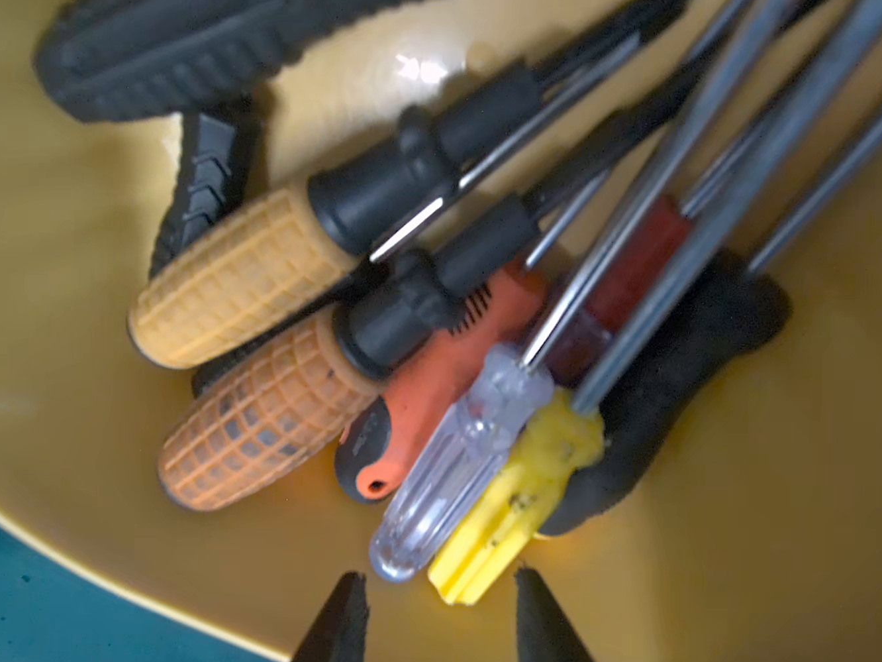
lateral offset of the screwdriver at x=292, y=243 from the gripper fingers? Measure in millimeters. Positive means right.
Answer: -30
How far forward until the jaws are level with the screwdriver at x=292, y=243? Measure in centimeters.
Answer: 3.4
